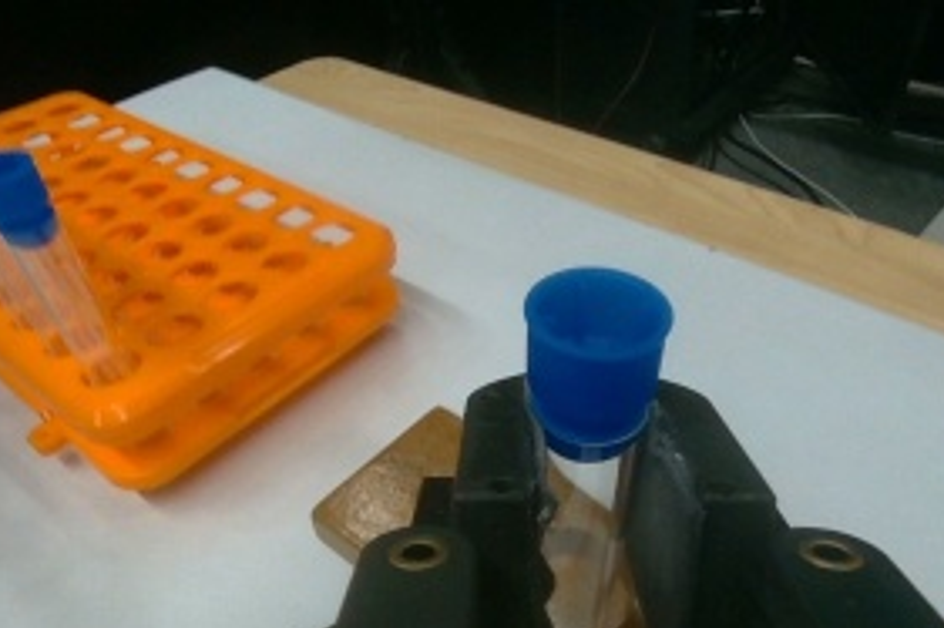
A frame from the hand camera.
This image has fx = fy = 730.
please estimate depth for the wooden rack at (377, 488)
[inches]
5.3 inches
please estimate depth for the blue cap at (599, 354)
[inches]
2.7 inches
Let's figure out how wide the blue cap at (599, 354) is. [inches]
0.5 inches
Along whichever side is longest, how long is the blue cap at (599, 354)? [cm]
2.1 centimeters
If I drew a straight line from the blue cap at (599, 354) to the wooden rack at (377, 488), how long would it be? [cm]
7.7 centimeters
